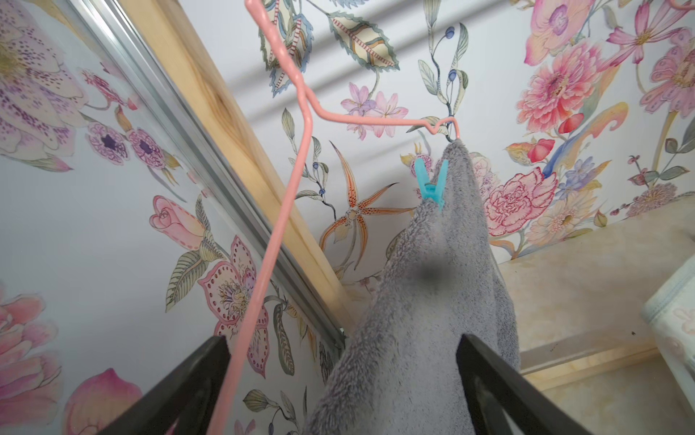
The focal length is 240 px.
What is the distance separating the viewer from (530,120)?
0.384 metres

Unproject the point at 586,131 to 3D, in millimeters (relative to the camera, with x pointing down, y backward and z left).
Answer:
(-125, -405, -405)

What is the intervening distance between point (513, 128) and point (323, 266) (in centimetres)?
38.9

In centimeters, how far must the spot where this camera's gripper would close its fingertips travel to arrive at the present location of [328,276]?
8.9

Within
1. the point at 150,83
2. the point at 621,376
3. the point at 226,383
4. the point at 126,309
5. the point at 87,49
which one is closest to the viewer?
the point at 226,383

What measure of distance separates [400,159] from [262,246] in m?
0.268

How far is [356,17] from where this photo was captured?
0.293 meters

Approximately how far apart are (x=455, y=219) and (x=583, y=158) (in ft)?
1.259

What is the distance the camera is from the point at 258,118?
339mm

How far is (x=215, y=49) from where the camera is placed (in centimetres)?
29.3

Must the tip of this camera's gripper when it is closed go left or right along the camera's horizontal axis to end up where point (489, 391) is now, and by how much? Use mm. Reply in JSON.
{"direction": "right", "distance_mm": 46}

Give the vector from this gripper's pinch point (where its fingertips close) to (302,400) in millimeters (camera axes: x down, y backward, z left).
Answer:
(238, -305, 70)

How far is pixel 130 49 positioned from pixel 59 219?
0.638ft

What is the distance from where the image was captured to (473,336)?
0.091 meters

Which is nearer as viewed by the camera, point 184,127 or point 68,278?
point 68,278

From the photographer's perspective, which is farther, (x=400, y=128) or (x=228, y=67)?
(x=400, y=128)

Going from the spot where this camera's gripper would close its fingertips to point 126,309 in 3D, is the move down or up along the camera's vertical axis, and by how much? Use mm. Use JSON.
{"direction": "down", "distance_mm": 22}

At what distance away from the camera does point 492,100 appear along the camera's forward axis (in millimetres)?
362

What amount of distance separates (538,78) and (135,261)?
1.746 ft

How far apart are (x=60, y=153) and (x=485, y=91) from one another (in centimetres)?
47.1

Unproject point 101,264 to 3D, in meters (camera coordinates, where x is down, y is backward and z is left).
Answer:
(0.037, -0.186, 0.186)

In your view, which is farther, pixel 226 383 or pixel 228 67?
pixel 228 67

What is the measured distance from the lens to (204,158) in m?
0.326

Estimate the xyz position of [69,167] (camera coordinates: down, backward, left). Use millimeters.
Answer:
(-32, -186, 211)

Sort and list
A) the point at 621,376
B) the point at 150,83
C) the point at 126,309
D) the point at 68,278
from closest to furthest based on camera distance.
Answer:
the point at 68,278 < the point at 126,309 < the point at 150,83 < the point at 621,376

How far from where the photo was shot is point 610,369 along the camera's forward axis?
0.361 m

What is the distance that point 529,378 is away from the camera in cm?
36.4
